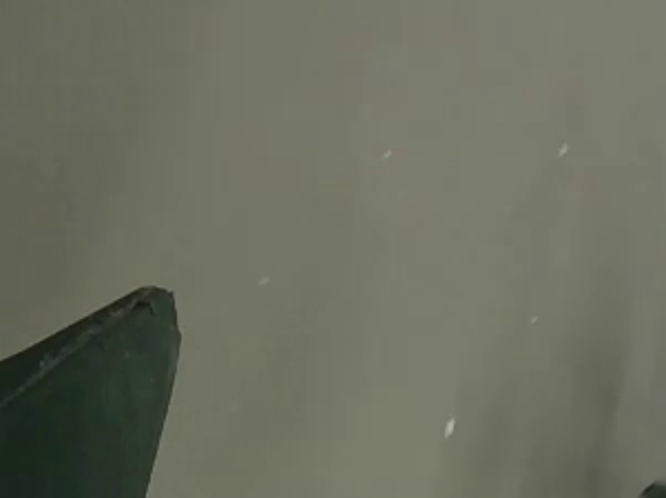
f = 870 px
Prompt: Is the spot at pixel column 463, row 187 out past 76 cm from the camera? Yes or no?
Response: no

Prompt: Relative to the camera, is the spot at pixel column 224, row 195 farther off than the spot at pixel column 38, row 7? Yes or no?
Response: yes

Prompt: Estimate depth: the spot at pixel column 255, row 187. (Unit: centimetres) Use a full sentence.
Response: The camera sees the spot at pixel column 255, row 187 at a depth of 36 cm.

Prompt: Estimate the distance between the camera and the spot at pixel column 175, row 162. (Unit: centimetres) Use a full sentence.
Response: The depth of the spot at pixel column 175, row 162 is 33 cm.

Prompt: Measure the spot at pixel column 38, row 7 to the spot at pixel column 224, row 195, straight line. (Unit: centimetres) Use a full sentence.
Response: The spot at pixel column 224, row 195 lies at a distance from the spot at pixel column 38, row 7 of about 10 cm.

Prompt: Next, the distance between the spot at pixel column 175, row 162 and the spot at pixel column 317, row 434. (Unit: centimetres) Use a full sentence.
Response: The segment joining the spot at pixel column 175, row 162 and the spot at pixel column 317, row 434 has a length of 13 cm.

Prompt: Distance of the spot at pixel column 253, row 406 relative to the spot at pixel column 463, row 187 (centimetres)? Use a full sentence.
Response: The spot at pixel column 463, row 187 and the spot at pixel column 253, row 406 sit about 17 cm from each other.

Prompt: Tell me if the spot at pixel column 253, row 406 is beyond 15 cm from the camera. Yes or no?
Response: yes

